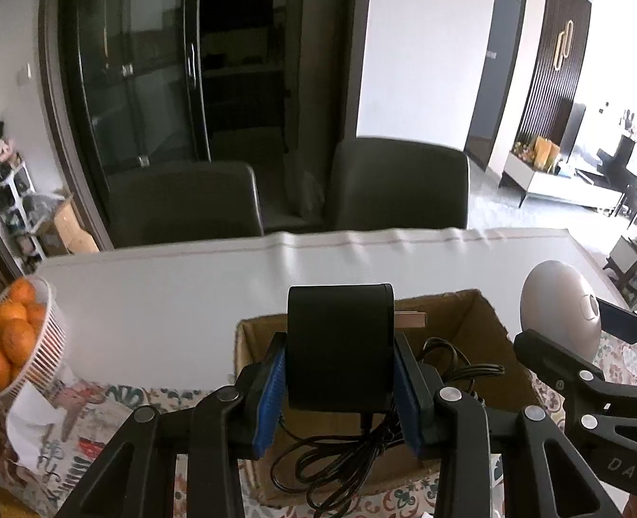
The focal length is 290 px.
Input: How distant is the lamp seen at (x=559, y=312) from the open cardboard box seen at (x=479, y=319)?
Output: Approximately 17.8cm
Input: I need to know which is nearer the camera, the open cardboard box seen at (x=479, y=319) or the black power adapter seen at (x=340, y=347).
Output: The black power adapter
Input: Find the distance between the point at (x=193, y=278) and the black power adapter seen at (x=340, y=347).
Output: Approximately 43.2cm
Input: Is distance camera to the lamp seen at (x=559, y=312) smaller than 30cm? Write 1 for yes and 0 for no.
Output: 1
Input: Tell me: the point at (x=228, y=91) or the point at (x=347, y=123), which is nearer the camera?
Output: The point at (x=347, y=123)
